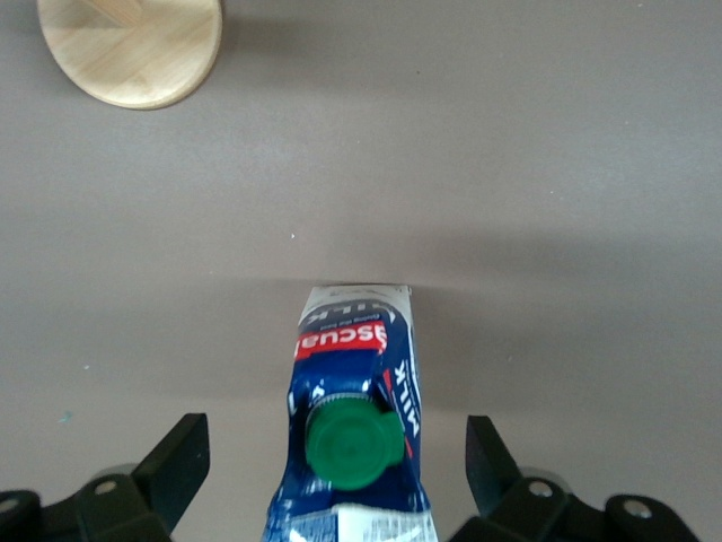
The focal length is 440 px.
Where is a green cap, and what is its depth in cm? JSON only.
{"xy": [354, 440], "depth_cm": 15.7}
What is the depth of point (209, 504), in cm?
38.5
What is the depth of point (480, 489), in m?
0.132
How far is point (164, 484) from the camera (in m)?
0.119
